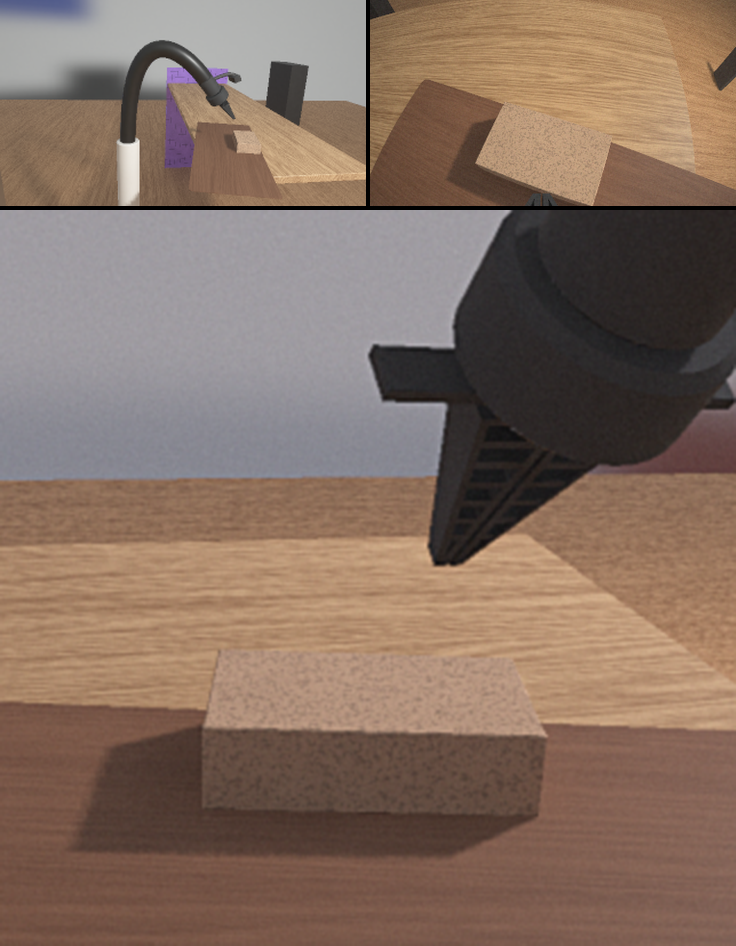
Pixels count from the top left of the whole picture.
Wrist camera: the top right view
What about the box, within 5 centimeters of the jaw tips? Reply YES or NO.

NO

